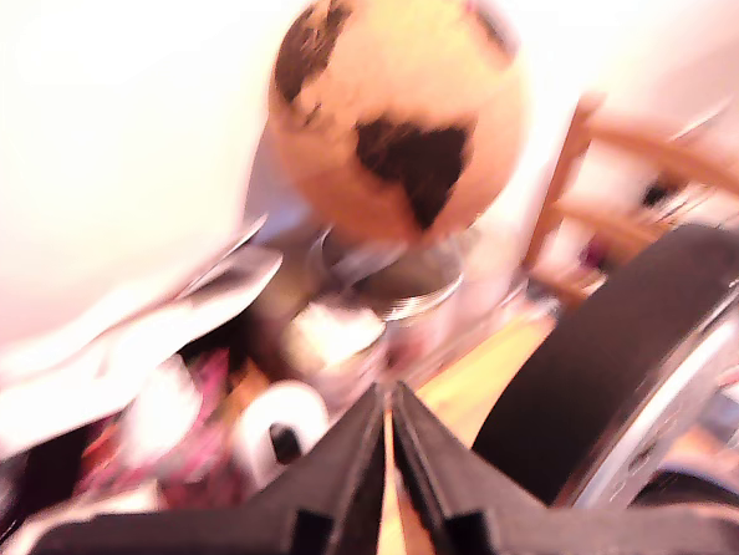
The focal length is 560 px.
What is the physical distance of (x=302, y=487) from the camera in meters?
0.086

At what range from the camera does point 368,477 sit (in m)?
0.100

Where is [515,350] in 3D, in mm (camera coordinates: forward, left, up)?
(684, -176, -88)

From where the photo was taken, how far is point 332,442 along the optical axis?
10.1cm

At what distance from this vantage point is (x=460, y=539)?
0.066 meters

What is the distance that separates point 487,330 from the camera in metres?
0.686

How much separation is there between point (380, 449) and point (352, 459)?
0.018 m

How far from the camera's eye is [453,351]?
65.8cm

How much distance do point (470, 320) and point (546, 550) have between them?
0.607 metres

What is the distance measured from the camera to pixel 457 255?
2.099ft

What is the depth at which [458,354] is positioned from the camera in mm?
667

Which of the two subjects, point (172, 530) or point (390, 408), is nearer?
point (172, 530)

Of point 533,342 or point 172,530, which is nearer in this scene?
point 172,530

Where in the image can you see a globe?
(397, 110)

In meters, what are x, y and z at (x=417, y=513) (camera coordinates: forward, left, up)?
(0.096, -0.008, -0.040)

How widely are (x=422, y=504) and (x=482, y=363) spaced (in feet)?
1.966

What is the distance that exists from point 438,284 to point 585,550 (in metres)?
0.556

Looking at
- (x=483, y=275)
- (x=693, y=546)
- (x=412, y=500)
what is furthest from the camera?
(x=483, y=275)
